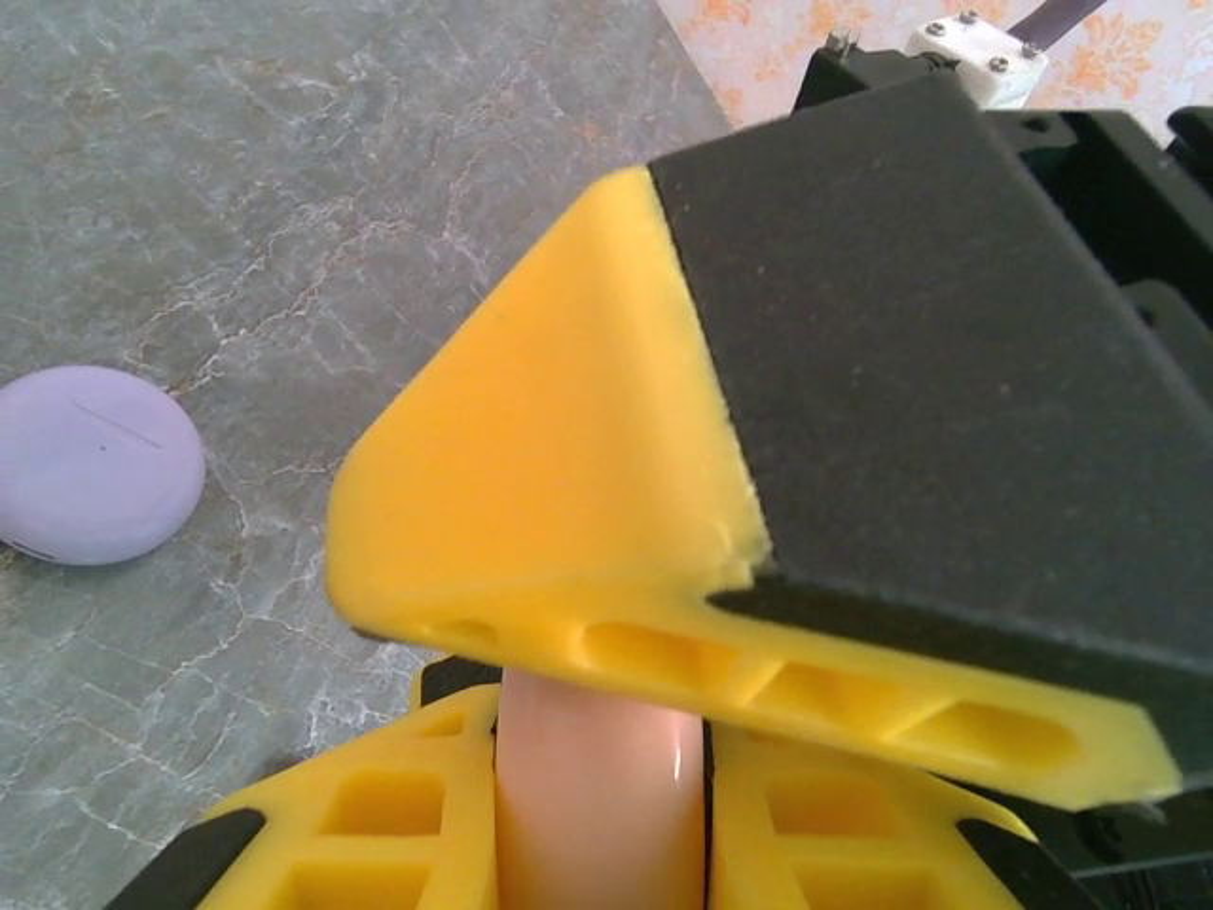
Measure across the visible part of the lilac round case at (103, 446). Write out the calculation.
True size ~ 4.8 cm
Endpoints: (103, 368), (103, 564)
Apparent size = 564 - 368 = 196 px
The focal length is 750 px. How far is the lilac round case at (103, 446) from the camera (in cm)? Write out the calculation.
Depth = focal length * true size / apparent size = 750 * 4.8 / 196 = 18.4 cm
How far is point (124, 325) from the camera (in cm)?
20.9
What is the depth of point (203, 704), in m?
0.188
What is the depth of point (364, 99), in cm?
31.0
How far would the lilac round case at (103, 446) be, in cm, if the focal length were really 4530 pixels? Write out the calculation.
Depth = focal length * true size / apparent size = 4530 * 4.8 / 196 = 110.9 cm
